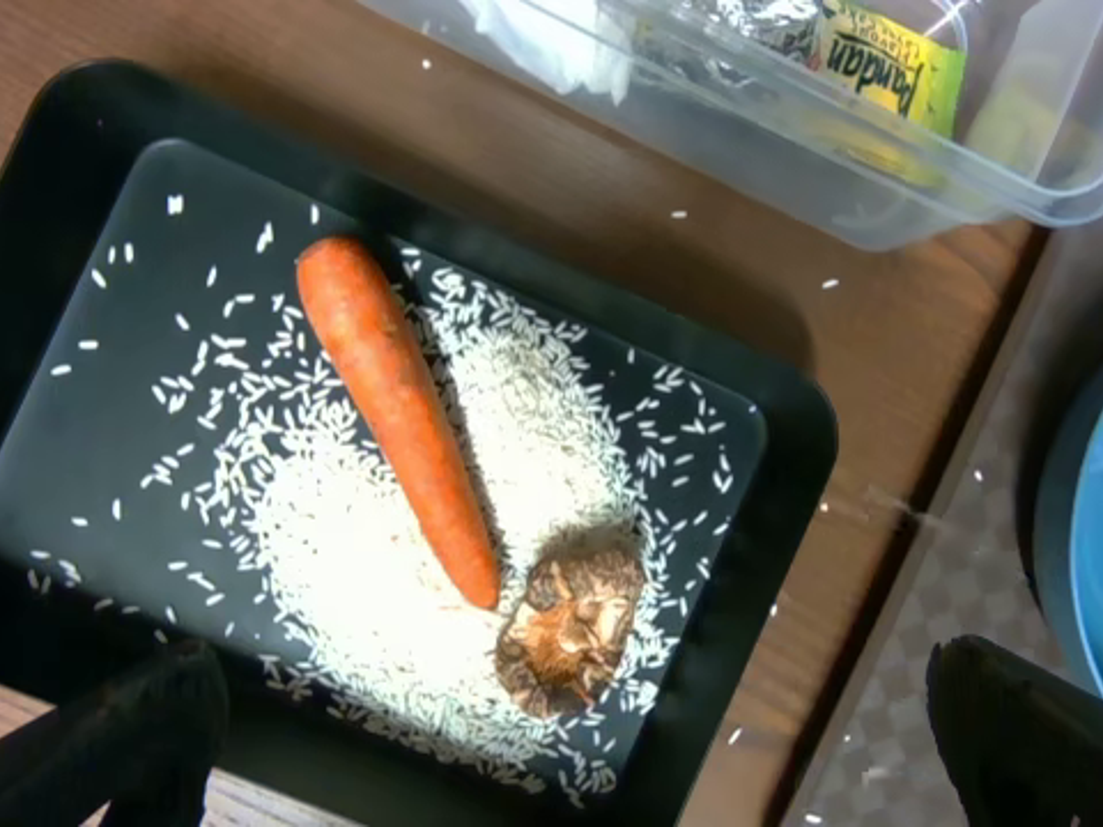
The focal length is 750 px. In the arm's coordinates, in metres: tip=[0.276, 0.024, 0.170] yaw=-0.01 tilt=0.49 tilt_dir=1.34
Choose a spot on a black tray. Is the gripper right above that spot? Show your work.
Black tray: at (122, 136)
Where the gripper would land: (522, 516)
Gap right in the picture ≈ -0.137 m
Gap up in the picture ≈ 0.131 m
Picture right, in the arm's axes = (cos(yaw), sin(yaw)) = (cos(-0.01), sin(-0.01)) = (1.000, -0.010)
Picture up, in the arm's axes = (-sin(yaw), cos(yaw)) = (0.010, 1.000)
Move = gap right * picture right + gap up * picture up = -0.137 * (1.000, -0.010) + 0.131 * (0.010, 1.000) = (-0.136, 0.132) m
Goal = tip + move = (0.276, 0.024) + (-0.136, 0.132) = (0.140, 0.156) m
Length of the move = sqrt((-0.136)^2 + 0.132^2) = 0.190 m
Lined up (within 0.02 m)? 0.190 >= 0.02, so no
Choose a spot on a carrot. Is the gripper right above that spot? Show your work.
Carrot: at (348, 297)
Where the gripper would land: (522, 516)
Gap right in the picture ≈ -0.057 m
Gap up in the picture ≈ 0.074 m
Picture right, in the arm's axes = (cos(yaw), sin(yaw)) = (cos(-0.01), sin(-0.01)) = (1.000, -0.010)
Picture up, in the arm's axes = (-sin(yaw), cos(yaw)) = (0.010, 1.000)
Move = gap right * picture right + gap up * picture up = -0.057 * (1.000, -0.010) + 0.074 * (0.010, 1.000) = (-0.056, 0.075) m
Goal = tip + move = (0.276, 0.024) + (-0.056, 0.075) = (0.220, 0.099) m
Length of the move = sqrt((-0.056)^2 + 0.075^2) = 0.094 m
Lined up (within 0.02 m)? 0.094 >= 0.02, so no
